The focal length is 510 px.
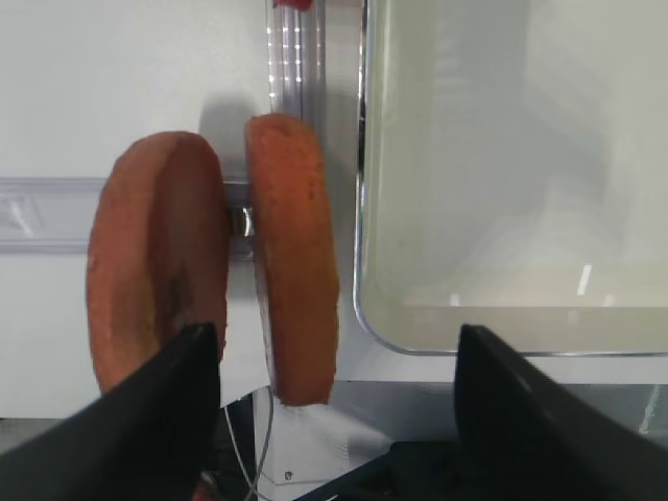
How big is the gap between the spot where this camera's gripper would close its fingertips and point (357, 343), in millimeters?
132

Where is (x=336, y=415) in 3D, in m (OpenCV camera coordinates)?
(0.001, 0.199, 0.542)

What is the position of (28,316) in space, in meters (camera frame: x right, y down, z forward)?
(-0.142, 0.042, 0.240)

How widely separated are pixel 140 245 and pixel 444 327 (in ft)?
0.494

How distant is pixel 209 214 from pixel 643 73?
0.576 ft

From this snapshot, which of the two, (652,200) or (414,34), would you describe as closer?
(414,34)

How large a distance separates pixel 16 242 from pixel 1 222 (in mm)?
10

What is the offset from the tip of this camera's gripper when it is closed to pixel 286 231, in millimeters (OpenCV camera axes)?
(-13, -27, 5)

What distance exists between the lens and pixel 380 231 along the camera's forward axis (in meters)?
0.227

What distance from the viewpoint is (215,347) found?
0.116 metres

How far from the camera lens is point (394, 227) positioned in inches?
8.91

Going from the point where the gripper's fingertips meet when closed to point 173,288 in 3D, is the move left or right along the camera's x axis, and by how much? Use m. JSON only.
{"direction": "left", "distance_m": 0.046}

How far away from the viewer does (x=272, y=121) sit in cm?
15.1

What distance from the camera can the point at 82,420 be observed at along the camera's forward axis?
3.07 inches

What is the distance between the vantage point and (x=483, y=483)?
0.102 metres

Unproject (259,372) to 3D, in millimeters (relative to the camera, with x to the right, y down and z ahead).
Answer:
(-38, 72, 255)

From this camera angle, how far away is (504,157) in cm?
21.4

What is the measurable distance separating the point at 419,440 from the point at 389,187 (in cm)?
41.6

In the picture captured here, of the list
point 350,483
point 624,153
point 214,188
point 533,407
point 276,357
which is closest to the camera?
point 533,407

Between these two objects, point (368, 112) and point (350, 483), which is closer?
point (368, 112)

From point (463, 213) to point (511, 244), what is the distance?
0.089 feet

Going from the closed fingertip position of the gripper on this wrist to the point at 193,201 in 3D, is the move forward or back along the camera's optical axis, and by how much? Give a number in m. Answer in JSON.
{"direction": "forward", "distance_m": 0.041}

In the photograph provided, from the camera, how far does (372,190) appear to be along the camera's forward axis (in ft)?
0.721

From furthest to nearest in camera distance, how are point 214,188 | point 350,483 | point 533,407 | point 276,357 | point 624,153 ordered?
point 350,483
point 624,153
point 214,188
point 276,357
point 533,407

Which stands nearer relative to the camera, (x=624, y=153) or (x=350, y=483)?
(x=624, y=153)

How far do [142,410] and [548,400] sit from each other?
2.55 inches

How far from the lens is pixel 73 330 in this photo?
0.243 m
